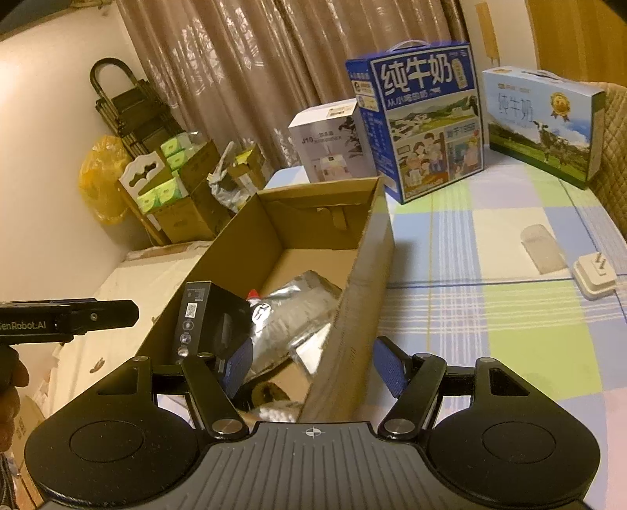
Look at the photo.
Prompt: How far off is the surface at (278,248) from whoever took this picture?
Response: The camera sees the surface at (278,248) at a depth of 53.3 centimeters.

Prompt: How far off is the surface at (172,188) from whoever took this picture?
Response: The camera sees the surface at (172,188) at a depth of 109.9 centimeters.

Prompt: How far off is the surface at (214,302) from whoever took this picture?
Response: The camera sees the surface at (214,302) at a depth of 31.1 centimeters.

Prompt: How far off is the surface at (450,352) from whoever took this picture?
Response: The camera sees the surface at (450,352) at a depth of 30.6 centimeters.

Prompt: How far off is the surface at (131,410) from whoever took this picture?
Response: The camera sees the surface at (131,410) at a depth of 5.5 centimeters.

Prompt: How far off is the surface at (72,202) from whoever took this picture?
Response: The camera sees the surface at (72,202) at a depth of 117.6 centimeters.

